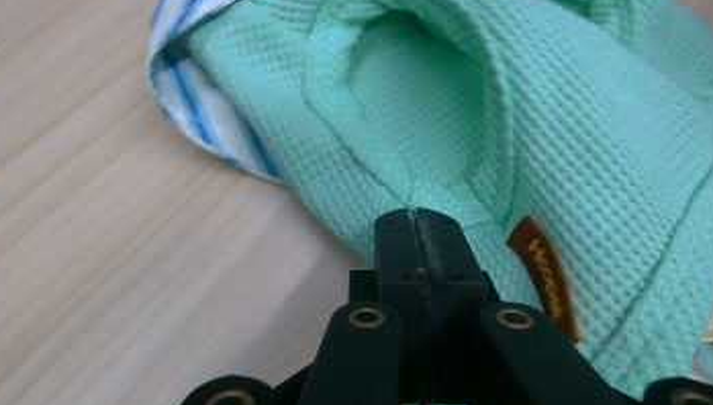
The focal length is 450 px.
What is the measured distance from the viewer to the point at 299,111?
0.369 ft

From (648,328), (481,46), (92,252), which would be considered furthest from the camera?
(92,252)

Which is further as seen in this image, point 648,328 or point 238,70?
point 238,70

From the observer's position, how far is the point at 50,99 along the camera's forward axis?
150mm

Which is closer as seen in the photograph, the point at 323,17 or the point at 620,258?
the point at 620,258

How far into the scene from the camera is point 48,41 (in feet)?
0.526

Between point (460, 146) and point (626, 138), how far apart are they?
0.038 meters

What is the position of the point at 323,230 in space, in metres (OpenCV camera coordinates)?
(-0.009, 0.008, 0.128)

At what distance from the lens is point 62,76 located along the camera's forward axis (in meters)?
0.154

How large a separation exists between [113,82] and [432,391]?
0.141 m

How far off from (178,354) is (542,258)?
9.3cm

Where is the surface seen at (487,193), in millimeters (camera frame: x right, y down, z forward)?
(32, -2, 107)

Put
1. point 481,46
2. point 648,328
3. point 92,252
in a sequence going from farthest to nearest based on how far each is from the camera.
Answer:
point 92,252
point 481,46
point 648,328

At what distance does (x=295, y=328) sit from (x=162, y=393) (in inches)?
1.43

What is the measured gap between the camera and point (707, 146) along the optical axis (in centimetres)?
10.2

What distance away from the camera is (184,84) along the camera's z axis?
0.120 m

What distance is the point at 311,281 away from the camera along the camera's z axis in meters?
0.122

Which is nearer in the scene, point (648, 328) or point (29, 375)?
point (648, 328)

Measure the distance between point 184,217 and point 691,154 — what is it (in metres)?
0.131

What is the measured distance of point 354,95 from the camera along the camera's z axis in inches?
4.85

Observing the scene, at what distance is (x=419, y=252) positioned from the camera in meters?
0.084

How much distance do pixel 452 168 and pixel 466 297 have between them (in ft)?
0.154

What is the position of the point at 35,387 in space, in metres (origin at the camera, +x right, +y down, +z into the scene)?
(-0.081, 0.047, 0.113)
